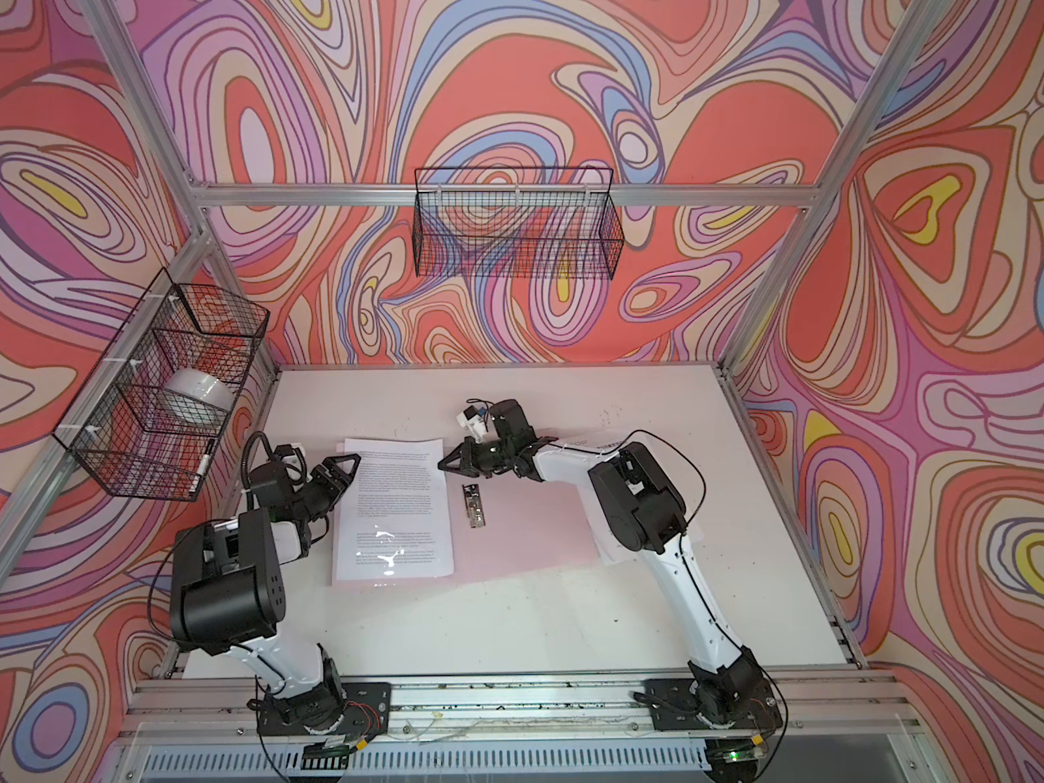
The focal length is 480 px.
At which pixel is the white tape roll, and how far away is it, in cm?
(199, 396), 74.7 cm
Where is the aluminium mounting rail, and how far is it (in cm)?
(160, 709), 75.5 cm
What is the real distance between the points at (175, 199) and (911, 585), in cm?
141.2
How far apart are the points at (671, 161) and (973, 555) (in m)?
0.784
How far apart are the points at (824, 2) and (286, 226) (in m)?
0.990
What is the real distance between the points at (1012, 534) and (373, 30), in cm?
114.3
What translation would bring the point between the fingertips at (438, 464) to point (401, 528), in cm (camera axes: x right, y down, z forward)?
-6.2, 11.1, -10.1
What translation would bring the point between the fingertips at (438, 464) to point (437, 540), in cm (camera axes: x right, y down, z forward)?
0.7, 13.2, -10.6
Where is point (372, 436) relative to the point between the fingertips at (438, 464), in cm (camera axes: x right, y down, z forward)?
-15.5, -5.8, 6.2
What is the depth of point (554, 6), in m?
0.745
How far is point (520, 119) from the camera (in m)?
0.857
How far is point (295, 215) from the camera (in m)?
0.970
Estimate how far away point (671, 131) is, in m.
0.868
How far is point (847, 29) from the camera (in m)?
0.755
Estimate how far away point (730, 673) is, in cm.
65.1
